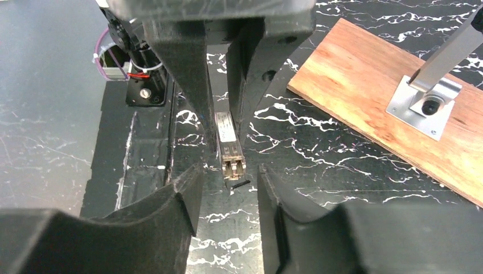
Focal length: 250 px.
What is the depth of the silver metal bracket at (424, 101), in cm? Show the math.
True size ≈ 10.1 cm
Opposite edges: (397, 88), (450, 113)
Size in the image = √((450 − 397)² + (113 − 88)²) = 59 px
Depth = focal length × true size ÷ size in the image = 250 × 10.1 ÷ 59 = 42.8 cm
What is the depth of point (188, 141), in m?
0.417
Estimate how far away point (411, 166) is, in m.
0.415
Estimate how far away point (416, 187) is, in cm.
40.0
